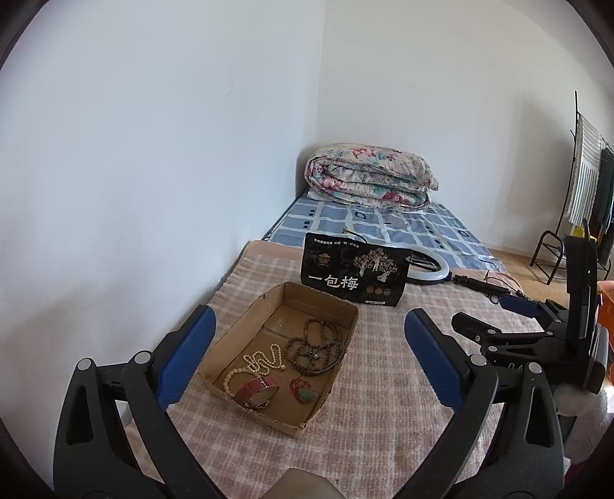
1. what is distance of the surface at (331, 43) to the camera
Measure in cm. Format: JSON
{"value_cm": 125.1}
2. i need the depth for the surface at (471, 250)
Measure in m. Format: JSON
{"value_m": 0.880}
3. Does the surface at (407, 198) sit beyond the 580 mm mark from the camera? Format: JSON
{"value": true}
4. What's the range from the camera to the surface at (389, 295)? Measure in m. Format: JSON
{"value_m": 0.499}
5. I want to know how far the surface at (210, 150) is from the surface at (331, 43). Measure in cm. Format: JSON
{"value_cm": 153.5}
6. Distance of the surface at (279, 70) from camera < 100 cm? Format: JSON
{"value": true}
